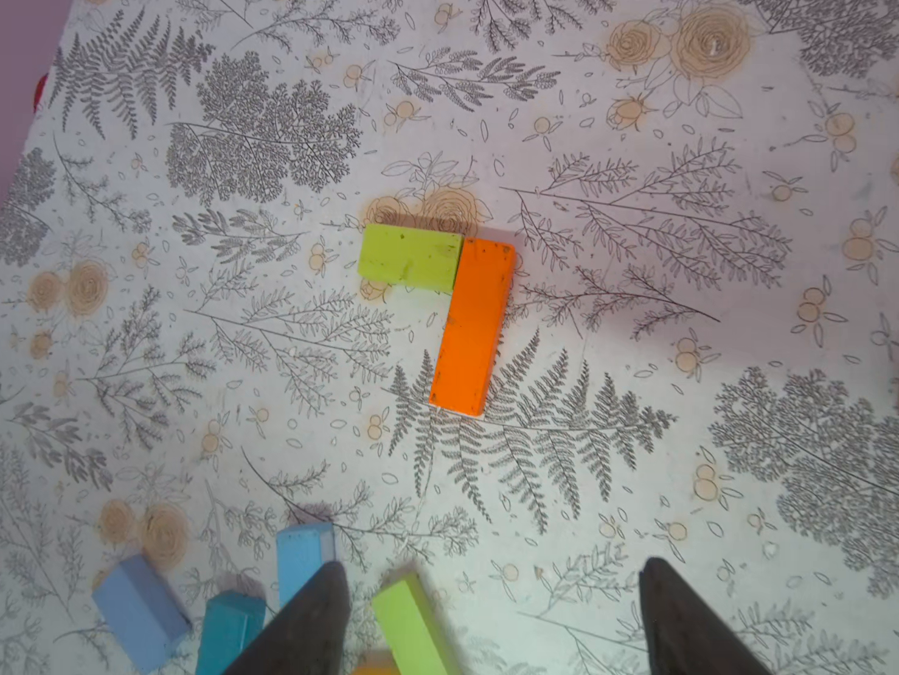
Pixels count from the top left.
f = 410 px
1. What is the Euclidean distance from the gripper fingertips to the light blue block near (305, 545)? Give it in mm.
180
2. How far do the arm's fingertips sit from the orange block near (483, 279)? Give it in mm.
159
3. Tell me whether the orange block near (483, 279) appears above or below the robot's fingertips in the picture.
above
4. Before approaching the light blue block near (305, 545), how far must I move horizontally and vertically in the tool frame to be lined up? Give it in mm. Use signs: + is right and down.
[-106, 106]
